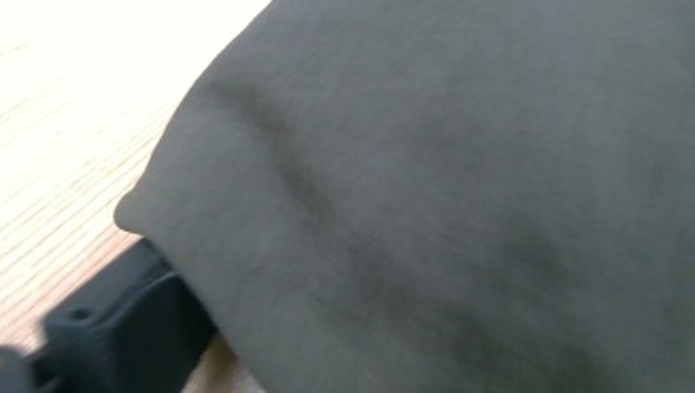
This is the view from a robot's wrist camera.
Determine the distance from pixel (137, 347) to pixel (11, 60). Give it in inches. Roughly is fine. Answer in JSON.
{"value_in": 5}
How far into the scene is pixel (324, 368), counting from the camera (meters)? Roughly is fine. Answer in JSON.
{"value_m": 0.07}
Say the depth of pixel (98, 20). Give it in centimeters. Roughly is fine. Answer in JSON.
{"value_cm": 15}
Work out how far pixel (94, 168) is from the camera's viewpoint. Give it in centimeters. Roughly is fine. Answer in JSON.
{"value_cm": 12}
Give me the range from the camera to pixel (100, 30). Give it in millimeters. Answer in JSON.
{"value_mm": 145}
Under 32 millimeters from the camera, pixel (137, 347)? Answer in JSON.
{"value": false}
